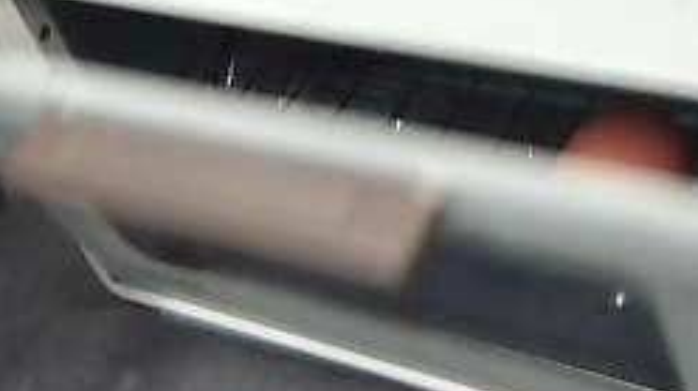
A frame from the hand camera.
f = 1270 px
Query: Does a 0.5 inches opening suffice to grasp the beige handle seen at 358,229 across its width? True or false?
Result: false
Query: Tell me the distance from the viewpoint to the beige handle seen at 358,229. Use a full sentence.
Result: From the viewpoint of this photo, the beige handle seen at 358,229 is 12.6 inches away.
